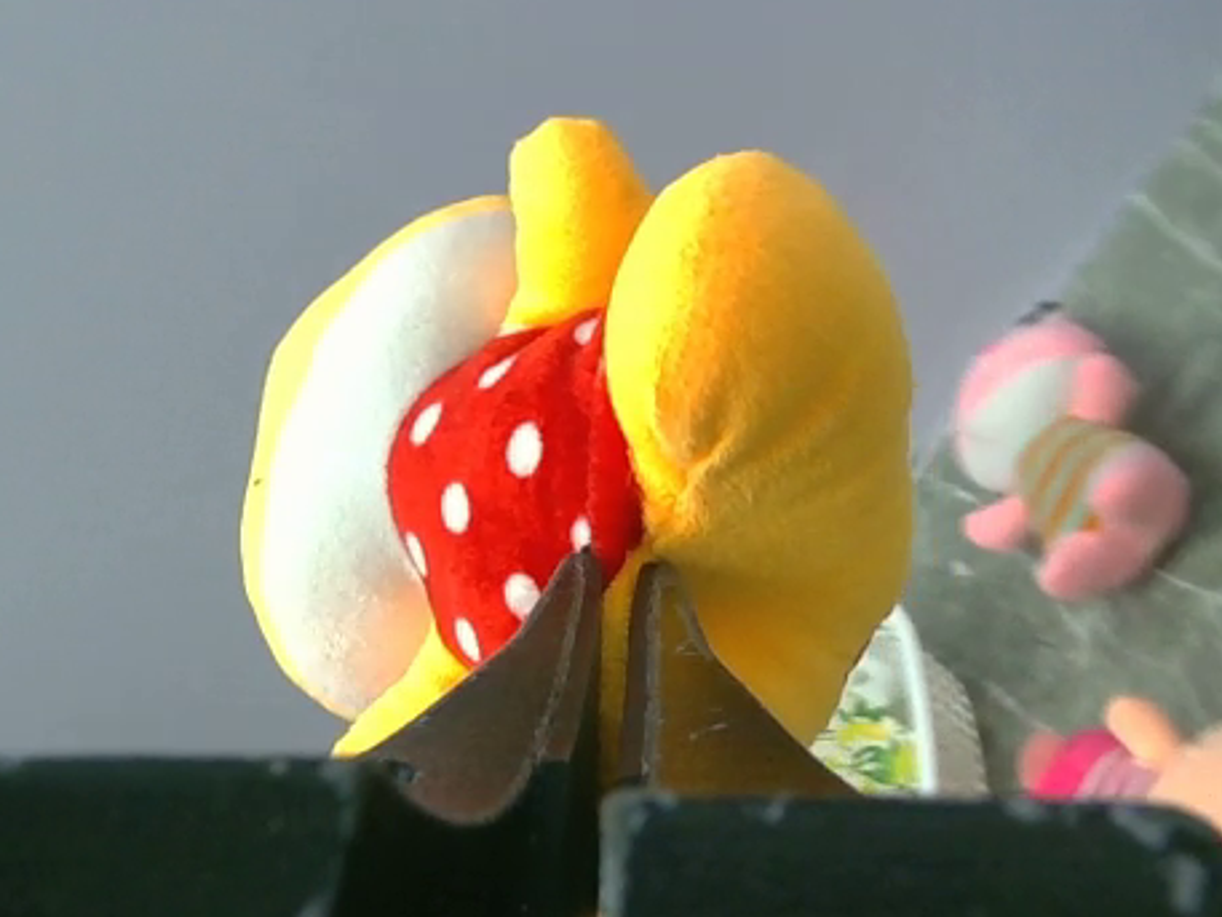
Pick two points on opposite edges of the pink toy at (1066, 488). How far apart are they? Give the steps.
Physical size ≈ 15.8 cm
Edges: (991, 349), (1119, 587)
Apparent size = √((1119 - 991)² + (587 - 349)²) = 270 px
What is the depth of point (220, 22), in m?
0.55
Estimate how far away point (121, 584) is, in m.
0.66
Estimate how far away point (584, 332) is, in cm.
16.4
